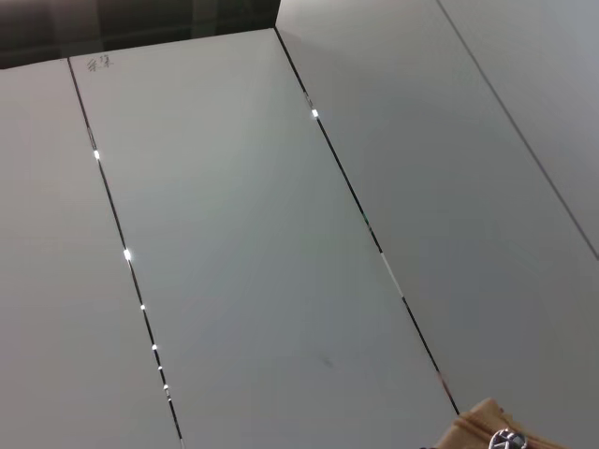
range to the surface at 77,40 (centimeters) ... 326.3
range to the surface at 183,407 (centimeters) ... 81.1
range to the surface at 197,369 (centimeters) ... 83.6
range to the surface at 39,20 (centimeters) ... 295.8
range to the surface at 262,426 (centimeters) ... 82.0
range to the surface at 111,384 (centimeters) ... 80.7
